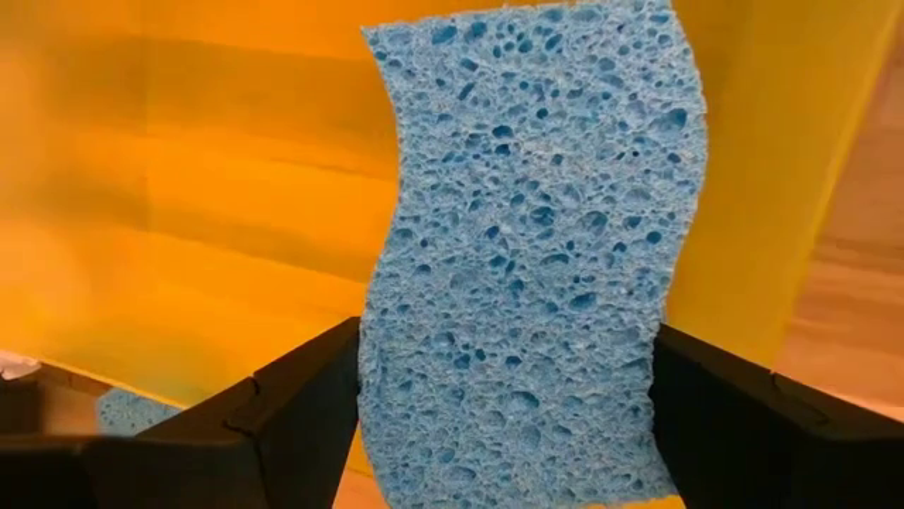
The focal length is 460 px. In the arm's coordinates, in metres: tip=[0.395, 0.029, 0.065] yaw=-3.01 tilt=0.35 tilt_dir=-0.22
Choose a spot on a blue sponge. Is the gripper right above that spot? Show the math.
Blue sponge: pixel (547, 99)
Where the gripper would land: (501, 333)
Offset right in the image ≈ 0.010 m
Offset up in the image ≈ 0.051 m
Image right, in the arm's axes = (cos(yaw), sin(yaw)) = (cos(-3.01), sin(-3.01)) = (-0.991, -0.131)
Image up, in the arm's axes = (-sin(yaw), cos(yaw)) = (0.131, -0.991)
Move = offset right × image right + offset up × image up = 0.010 × (-0.991, -0.131) + 0.051 × (0.131, -0.991) = (-0.003, -0.052) m
New position = tip + move = (0.395, 0.029) + (-0.003, -0.052) = (0.392, -0.023) m
Length of the move = √((-0.003)² + (-0.052)²) = 0.052 m
Lined up (within 0.02 m)? 0.052 ≥ 0.02, so no
